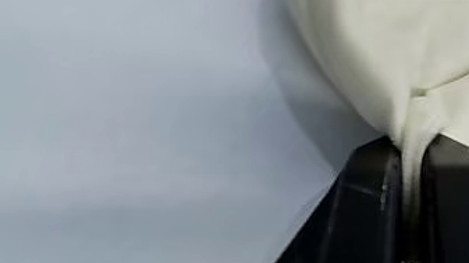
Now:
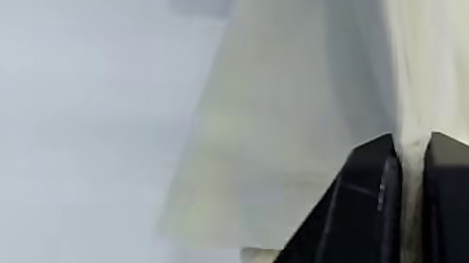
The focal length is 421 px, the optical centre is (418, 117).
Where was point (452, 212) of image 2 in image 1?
on the gripper
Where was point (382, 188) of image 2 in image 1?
on the gripper
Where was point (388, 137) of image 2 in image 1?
on the gripper
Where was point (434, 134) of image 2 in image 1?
on the gripper
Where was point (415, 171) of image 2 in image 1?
moved
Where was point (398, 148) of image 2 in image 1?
on the gripper
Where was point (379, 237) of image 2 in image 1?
on the gripper
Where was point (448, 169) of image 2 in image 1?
on the gripper
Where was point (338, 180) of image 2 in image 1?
on the gripper
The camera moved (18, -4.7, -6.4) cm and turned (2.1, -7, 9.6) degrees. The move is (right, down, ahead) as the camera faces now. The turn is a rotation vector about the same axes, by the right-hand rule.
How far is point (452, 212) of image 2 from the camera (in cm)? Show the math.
Match in image 1: it moves with the camera, so can't triangulate
Depth by eye: about 6.7 cm
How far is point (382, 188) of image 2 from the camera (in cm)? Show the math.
Match in image 1: it moves with the camera, so can't triangulate
Depth by eye: about 7.1 cm
